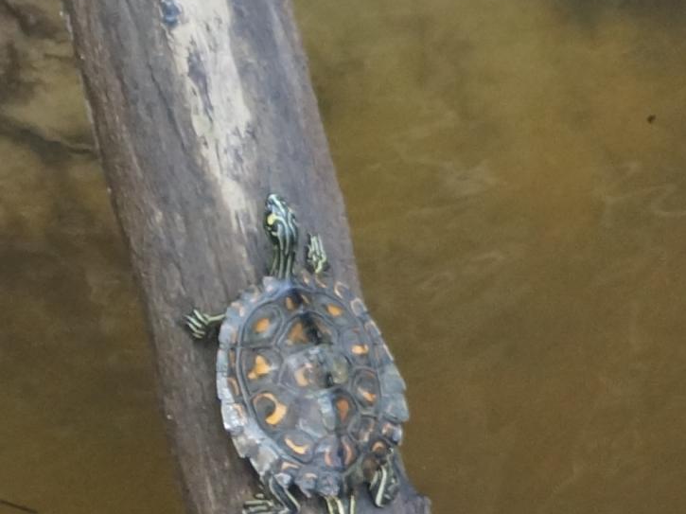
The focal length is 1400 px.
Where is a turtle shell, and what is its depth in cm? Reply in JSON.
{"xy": [307, 383], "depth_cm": 59.8}
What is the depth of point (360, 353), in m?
0.614
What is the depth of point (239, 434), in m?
0.577
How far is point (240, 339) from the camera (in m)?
0.587
